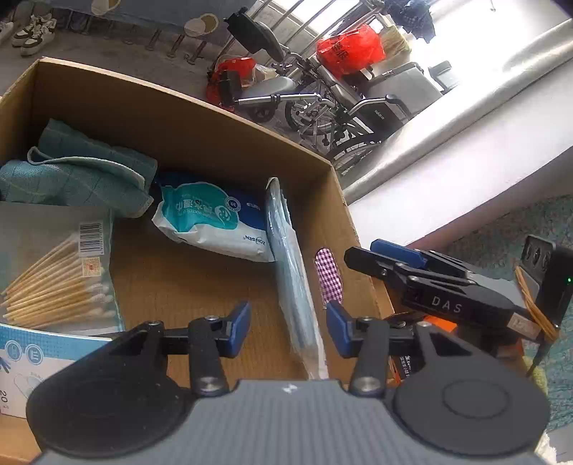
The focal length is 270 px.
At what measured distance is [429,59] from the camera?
4.231ft

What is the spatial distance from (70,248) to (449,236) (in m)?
1.270

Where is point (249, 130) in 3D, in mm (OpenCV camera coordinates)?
(-40, -119, 263)

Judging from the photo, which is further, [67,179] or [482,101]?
[482,101]

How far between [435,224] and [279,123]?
3.782ft

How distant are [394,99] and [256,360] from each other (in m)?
1.139

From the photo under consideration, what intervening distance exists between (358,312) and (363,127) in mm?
1117

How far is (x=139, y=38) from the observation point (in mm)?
998

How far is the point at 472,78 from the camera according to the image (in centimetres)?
72.9

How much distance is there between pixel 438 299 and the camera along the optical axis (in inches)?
5.38

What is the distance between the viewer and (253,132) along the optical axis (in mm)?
268

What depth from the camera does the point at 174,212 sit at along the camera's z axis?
0.788ft

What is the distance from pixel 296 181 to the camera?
0.353 m

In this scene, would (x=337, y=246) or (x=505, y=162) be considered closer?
(x=337, y=246)

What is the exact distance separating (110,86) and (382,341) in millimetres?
270

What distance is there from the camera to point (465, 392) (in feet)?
0.152

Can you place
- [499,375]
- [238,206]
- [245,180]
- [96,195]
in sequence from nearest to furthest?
[499,375], [96,195], [238,206], [245,180]

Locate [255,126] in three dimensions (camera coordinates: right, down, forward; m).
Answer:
(-0.034, -0.124, 0.263)

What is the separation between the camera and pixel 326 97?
1.043 m

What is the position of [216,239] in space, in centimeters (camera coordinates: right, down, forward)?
(-7.0, -0.3, 25.7)

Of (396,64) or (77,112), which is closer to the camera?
(77,112)

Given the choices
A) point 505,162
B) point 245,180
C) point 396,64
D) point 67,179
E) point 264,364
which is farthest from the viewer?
point 396,64

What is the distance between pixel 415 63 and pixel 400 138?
77.9 centimetres
